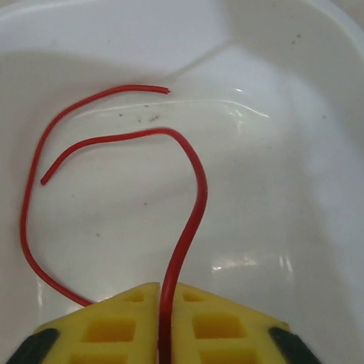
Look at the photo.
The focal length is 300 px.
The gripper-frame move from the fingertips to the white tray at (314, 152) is 6.7 cm right, 2.8 cm up and 5.6 cm forward.
